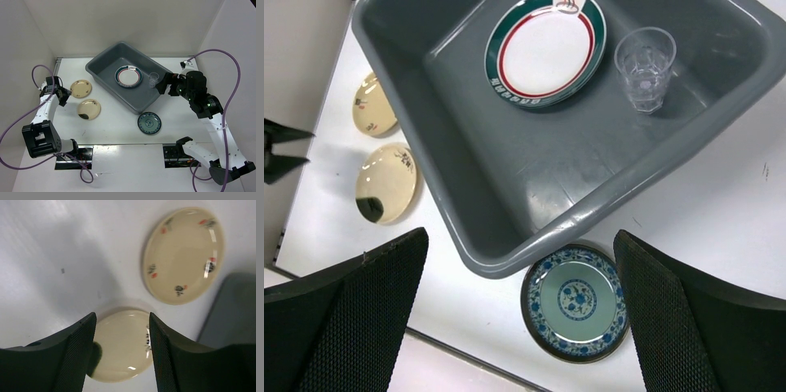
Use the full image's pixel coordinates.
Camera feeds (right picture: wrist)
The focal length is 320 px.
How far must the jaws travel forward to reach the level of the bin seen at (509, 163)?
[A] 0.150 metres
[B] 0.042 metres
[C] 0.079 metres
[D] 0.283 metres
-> D
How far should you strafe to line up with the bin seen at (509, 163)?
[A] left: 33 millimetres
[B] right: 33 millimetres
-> A
